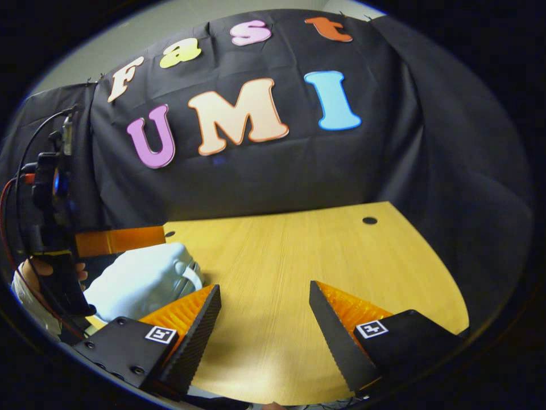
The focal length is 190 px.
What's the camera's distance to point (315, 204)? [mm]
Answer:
784 millimeters
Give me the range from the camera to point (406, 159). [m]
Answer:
0.667 meters
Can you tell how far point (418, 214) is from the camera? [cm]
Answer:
72.5 centimeters
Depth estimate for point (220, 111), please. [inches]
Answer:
25.4 inches
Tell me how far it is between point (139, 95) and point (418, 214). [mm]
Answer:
1609 millimeters
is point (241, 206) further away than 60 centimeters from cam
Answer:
yes
